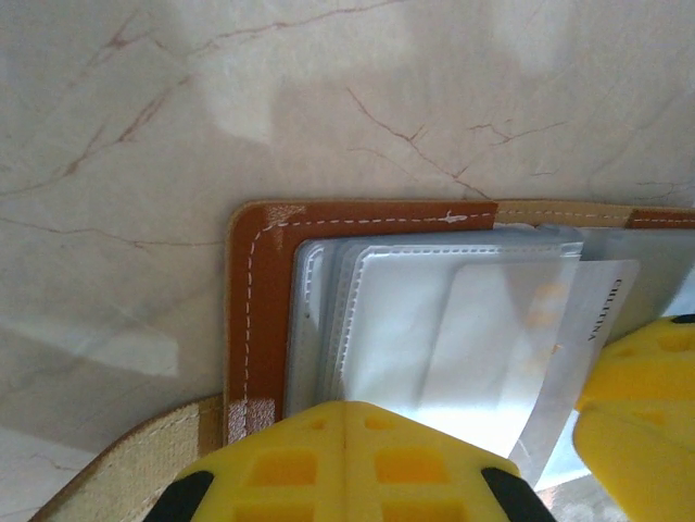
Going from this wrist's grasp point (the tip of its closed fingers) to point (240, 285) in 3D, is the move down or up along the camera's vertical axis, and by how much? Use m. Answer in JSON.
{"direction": "up", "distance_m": 0.031}

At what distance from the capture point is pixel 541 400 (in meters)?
0.115

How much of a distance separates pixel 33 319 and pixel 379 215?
60mm

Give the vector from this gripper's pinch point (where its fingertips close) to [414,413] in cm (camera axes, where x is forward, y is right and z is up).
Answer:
(0.5, 1.6, 0.0)

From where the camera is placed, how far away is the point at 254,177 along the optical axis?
7.2 cm

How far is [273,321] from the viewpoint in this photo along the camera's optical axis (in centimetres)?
8.0

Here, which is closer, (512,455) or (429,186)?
(429,186)

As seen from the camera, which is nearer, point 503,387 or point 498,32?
point 498,32

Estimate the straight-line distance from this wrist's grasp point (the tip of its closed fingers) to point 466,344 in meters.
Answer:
0.032

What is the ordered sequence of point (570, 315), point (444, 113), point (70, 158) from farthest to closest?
point (570, 315), point (444, 113), point (70, 158)

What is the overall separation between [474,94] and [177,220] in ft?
0.196

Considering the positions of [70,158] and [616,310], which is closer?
[70,158]

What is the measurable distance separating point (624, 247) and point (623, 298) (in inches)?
0.52

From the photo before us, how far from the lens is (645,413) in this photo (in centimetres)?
9.6

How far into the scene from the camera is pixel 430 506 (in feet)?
0.188

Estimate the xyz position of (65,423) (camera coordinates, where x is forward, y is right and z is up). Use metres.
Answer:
(0.077, -0.050, -0.029)

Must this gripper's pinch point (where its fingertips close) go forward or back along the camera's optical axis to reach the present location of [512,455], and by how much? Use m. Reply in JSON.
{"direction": "forward", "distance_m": 0.029}

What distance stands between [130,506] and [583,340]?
0.111 metres

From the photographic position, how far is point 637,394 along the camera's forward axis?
11.1 cm

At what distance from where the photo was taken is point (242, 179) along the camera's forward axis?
0.071m

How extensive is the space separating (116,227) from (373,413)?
5.6 centimetres

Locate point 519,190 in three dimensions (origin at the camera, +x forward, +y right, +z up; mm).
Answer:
(98, 41, 17)

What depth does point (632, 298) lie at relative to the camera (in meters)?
0.119

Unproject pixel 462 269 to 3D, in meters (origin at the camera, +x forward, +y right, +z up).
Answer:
(0.085, 0.024, -0.001)

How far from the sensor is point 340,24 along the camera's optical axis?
6.7 cm

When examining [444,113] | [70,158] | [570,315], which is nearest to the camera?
[70,158]

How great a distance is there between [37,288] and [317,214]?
46mm
